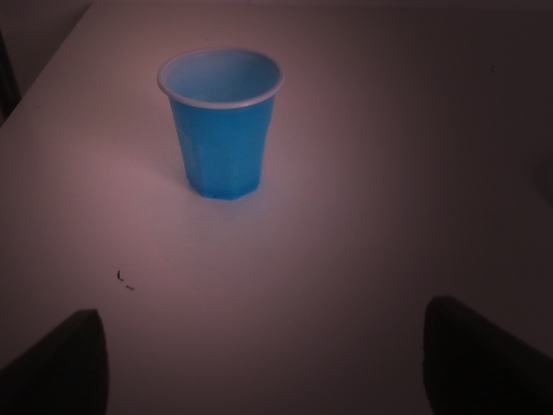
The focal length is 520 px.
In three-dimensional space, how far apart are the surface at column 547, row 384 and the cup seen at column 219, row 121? 238 millimetres
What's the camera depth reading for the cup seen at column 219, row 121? 294 millimetres
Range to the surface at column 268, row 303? 280 millimetres
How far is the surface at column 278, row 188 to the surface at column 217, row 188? 43 millimetres
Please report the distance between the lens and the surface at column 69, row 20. 610 millimetres
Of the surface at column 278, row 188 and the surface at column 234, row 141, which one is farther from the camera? the surface at column 278, row 188
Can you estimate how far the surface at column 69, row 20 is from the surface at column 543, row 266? 560 millimetres
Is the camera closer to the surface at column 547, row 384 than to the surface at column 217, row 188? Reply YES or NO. YES
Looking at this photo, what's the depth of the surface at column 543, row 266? 309 millimetres
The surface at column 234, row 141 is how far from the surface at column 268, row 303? 98 millimetres
